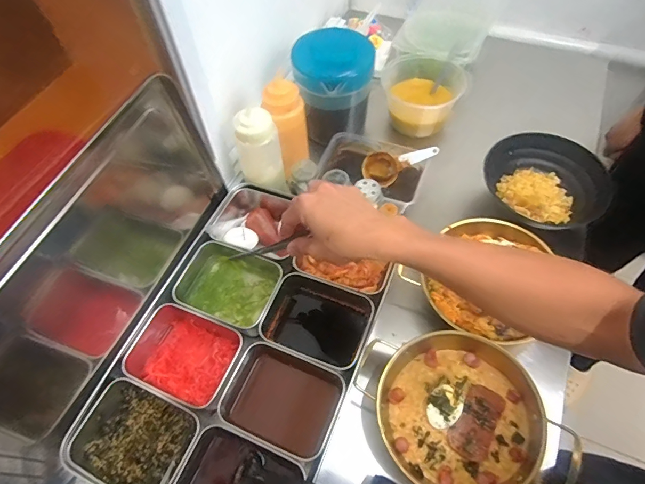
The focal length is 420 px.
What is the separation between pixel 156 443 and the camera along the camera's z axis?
0.501 meters

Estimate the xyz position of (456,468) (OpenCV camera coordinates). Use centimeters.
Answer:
(15.1, 25.7, 47.3)

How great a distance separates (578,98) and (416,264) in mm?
698

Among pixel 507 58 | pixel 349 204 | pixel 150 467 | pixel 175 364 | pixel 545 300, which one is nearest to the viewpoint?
pixel 545 300

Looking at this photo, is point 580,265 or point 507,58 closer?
point 580,265

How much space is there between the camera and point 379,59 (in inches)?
34.21

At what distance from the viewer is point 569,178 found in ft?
2.216

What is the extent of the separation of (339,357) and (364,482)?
0.226 m

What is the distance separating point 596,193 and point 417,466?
50.2 cm

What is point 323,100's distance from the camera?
0.677 metres

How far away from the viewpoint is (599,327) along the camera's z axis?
1.134 feet

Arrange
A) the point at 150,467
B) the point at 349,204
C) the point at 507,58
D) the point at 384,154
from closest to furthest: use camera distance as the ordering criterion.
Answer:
the point at 349,204, the point at 150,467, the point at 384,154, the point at 507,58

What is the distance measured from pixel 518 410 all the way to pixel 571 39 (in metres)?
1.494

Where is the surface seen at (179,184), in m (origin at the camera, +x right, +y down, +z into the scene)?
(-0.250, -0.100, 0.730)

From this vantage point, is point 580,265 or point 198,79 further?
point 198,79

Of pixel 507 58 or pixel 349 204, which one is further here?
pixel 507 58

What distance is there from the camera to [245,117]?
57.6cm

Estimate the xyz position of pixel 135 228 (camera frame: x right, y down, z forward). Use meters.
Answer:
(-0.292, -0.021, 0.651)

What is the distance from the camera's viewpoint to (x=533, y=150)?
676 millimetres

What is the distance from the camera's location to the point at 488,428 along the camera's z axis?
1.616ft

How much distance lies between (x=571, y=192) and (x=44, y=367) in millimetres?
821

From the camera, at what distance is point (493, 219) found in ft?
2.007

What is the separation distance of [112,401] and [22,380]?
11.9 cm
